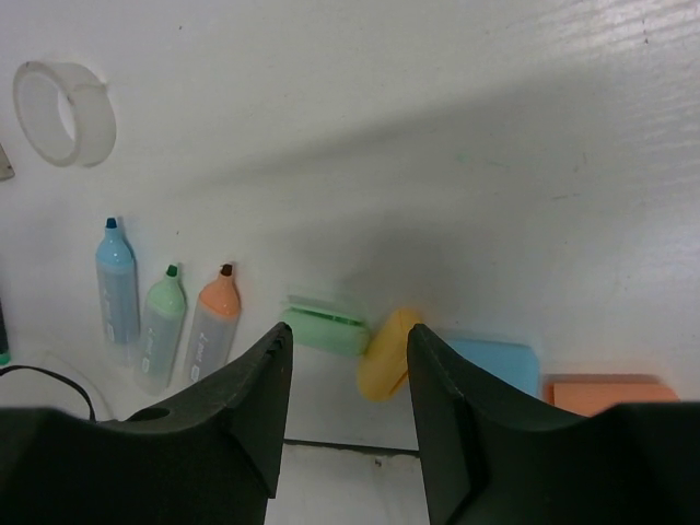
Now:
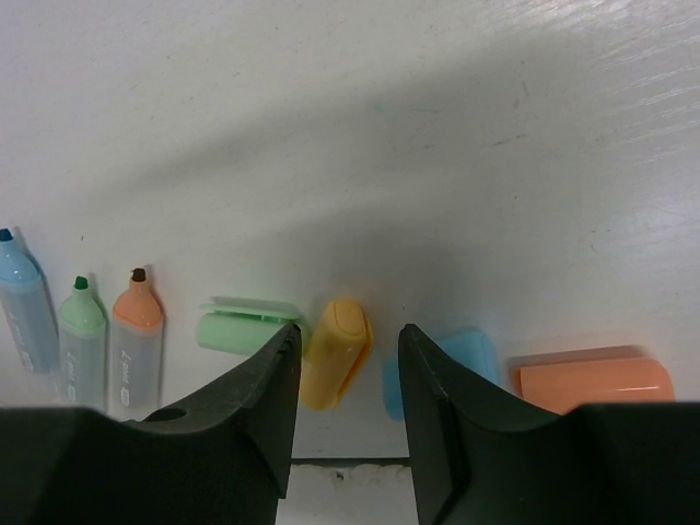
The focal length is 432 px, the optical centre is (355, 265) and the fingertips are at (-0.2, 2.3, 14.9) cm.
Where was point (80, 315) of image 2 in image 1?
[167, 298]
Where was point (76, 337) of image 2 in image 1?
[160, 317]
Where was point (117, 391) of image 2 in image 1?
[188, 367]
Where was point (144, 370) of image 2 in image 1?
[216, 352]
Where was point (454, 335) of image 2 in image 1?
[504, 349]
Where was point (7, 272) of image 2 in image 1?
[108, 255]
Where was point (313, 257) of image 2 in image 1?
[385, 271]
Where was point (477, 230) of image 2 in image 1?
[531, 265]
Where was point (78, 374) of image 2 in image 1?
[155, 349]
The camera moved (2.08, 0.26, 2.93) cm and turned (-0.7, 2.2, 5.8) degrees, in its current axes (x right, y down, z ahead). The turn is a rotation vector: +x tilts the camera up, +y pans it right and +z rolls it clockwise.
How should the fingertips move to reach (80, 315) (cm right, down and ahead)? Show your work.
Match in image 1: (167, 298)
Lens distortion: small
Corrected for the turn = (167, 298) rotated by (0.7, -2.2, -5.8) degrees = (151, 313)
Shift in x = 151 − 80 = 71 px
Pixels from centre = 151 − 355 = -204 px
Depth = (focal length × move right − pixels from centre × move ahead) ÷ shift = (432 × 2.08 − (-204) × 2.93) ÷ 71 = (898.56 − (-597.72)) ÷ 71 = 1496.28 ÷ 71 = 21.1 cm
Right of the camera ≈ -13.6 cm
Down from the camera ≈ 2.5 cm
Offset = (right, down, depth) − fingertips = (-13.6, 2.5, 21.1) − (-0.2, 2.3, 14.9) = (-13.4, 0.2, 6.2) cm
Between the fingers? no
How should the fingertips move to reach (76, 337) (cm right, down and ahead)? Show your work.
Match in image 1: (160, 317)
Lens distortion: small
Corrected for the turn = (160, 317) rotated by (0.7, -2.2, -5.8) degrees = (146, 333)
Shift in x = 146 − 76 = 70 px
Pixels from centre = 146 − 355 = -209 px
Depth = (focal length × move right − pixels from centre × move ahead) ÷ shift = (432 × 2.08 − (-209) × 2.93) ÷ 70 = (898.56 − (-612.37)) ÷ 70 = 1510.93 ÷ 70 = 21.6 cm
Right of the camera ≈ -14.2 cm
Down from the camera ≈ 3.6 cm
Offset = (right, down, depth) − fingertips = (-14.2, 3.6, 21.6) − (-0.2, 2.3, 14.9) = (-14.0, 1.3, 6.7) cm
Between the fingers? no
